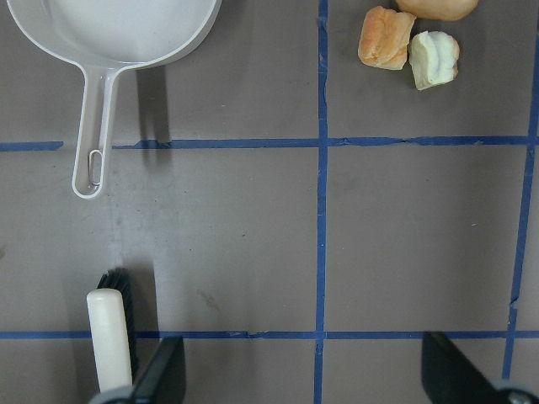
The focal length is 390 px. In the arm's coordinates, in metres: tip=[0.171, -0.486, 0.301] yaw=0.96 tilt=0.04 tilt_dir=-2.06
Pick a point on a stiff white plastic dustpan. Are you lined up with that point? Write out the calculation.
Stiff white plastic dustpan: at (107, 37)
Spot straight below the gripper: (291, 220)
Error right in the picture ≈ -0.200 m
Error up in the picture ≈ 0.213 m
Picture right, in the arm's axes = (cos(yaw), sin(yaw)) = (cos(0.96), sin(0.96)) = (0.574, 0.819)
Picture up, in the arm's axes = (-sin(yaw), cos(yaw)) = (-0.819, 0.574)
Move = error right × picture right + error up × picture up = -0.200 × (0.574, 0.819) + 0.213 × (-0.819, 0.574) = (-0.289, -0.042) m
Target = tip + move = (0.171, -0.486) + (-0.289, -0.042) = (-0.118, -0.528) m
Distance to move = √((-0.289)² + (-0.042)²) = 0.292 m
Lined up (within 0.02 m)? 0.292 ≥ 0.02, so no
